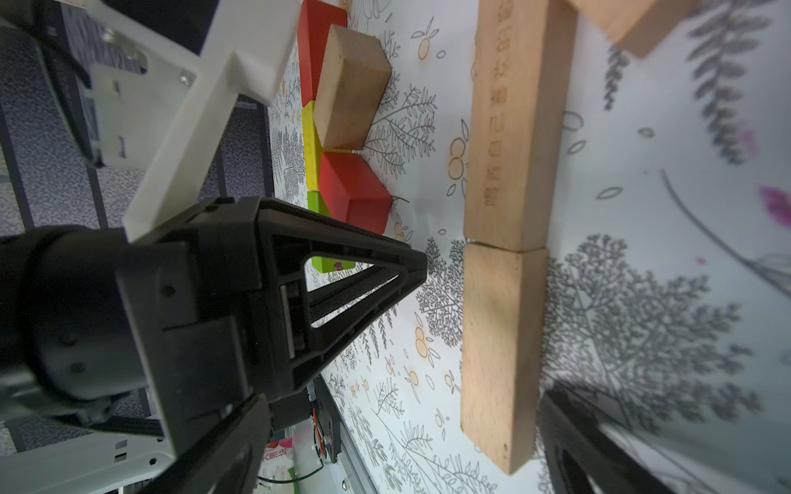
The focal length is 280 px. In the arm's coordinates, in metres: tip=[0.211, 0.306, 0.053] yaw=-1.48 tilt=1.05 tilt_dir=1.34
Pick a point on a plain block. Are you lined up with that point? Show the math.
Plain block: at (501, 363)
Going straight down, the gripper lands at: (465, 378)
Gap right in the picture ~ 0.016 m
Gap up in the picture ~ 0.015 m
Picture right, in the arm's axes = (cos(yaw), sin(yaw)) = (cos(-1.48), sin(-1.48)) = (0.091, -0.996)
Picture up, in the arm's axes = (-sin(yaw), cos(yaw)) = (0.996, 0.091)
Move = gap right * picture right + gap up * picture up = 0.016 * (0.091, -0.996) + 0.015 * (0.996, 0.091) = (0.016, -0.015) m
New position = tip + move = (0.211, 0.306) + (0.016, -0.015) = (0.227, 0.291) m
Distance to move = sqrt(0.016**2 + (-0.015)**2) = 0.022 m
Lined up (within 0.02 m)? 0.022 >= 0.02, so no
